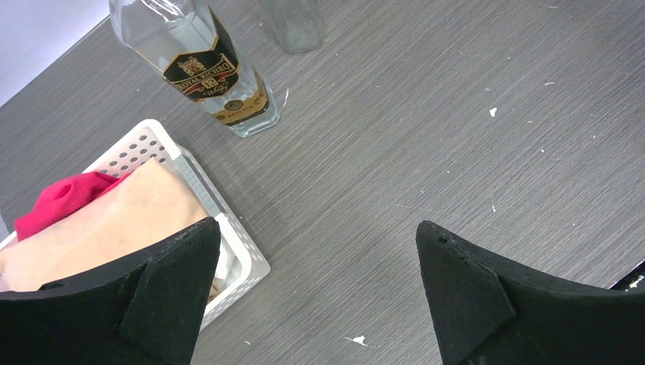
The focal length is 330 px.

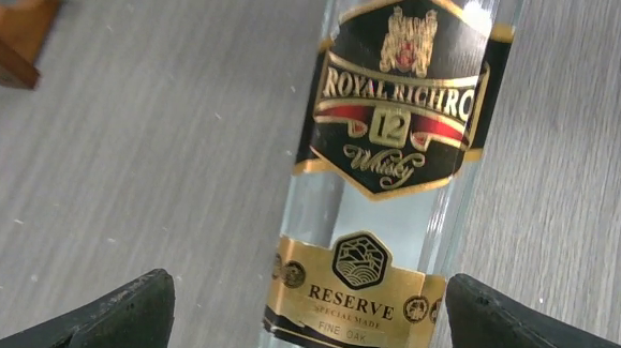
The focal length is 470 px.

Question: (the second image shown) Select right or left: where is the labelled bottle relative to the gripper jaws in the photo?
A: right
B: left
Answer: A

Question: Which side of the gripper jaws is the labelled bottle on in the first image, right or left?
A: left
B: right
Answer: A

